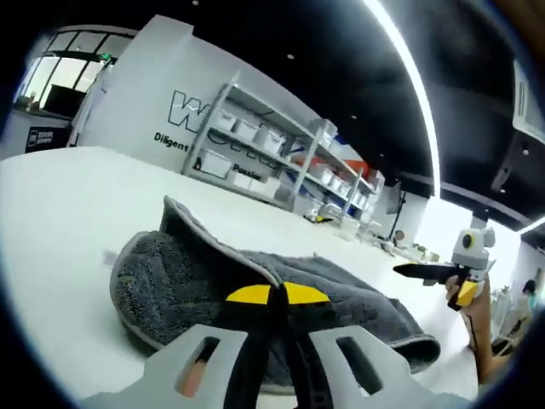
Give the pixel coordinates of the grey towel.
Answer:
[183, 285]

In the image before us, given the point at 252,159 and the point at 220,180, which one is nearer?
the point at 220,180

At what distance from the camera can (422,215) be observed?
4363 millimetres

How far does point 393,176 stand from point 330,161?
2.673m

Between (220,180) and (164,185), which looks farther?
(220,180)

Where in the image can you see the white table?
(77, 204)

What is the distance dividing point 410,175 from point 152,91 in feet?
19.072

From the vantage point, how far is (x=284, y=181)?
3226 millimetres

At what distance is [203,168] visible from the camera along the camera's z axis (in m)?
2.088

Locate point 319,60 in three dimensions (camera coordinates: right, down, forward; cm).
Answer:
(58.0, -188.5, 176.8)

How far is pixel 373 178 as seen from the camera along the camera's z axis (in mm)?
4466

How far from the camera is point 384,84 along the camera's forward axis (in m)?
1.685

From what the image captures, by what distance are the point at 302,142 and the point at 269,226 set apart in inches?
113.44

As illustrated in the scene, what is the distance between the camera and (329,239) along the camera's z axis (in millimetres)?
806

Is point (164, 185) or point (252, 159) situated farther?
point (252, 159)

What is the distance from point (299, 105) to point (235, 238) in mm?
3321

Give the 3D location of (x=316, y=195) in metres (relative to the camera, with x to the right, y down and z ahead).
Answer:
(0.881, -0.170, 3.854)

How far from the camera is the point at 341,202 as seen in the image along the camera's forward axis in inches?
167.13

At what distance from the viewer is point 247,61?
7.222 ft
